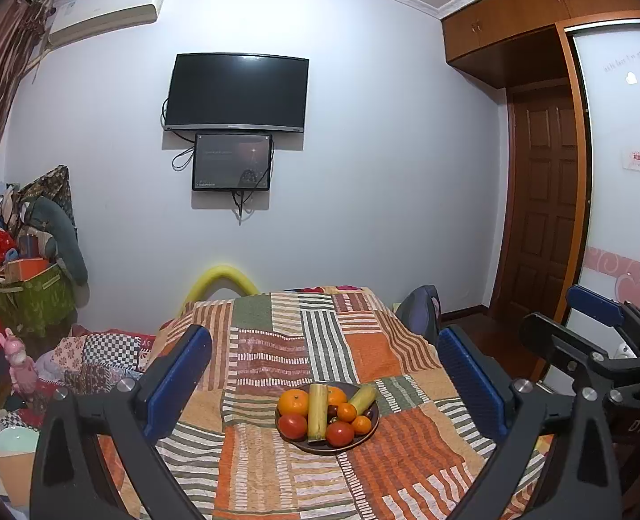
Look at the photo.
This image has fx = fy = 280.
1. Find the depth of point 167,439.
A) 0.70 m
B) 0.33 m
B
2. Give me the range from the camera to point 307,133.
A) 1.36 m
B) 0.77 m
A
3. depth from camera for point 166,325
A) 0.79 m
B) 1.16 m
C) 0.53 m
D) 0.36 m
A
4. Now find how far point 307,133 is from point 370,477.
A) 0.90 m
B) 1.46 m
B
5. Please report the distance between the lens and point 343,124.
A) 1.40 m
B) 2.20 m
A
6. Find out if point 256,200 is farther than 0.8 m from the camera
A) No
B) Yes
B
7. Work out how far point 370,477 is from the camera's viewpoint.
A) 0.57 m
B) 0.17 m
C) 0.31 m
C
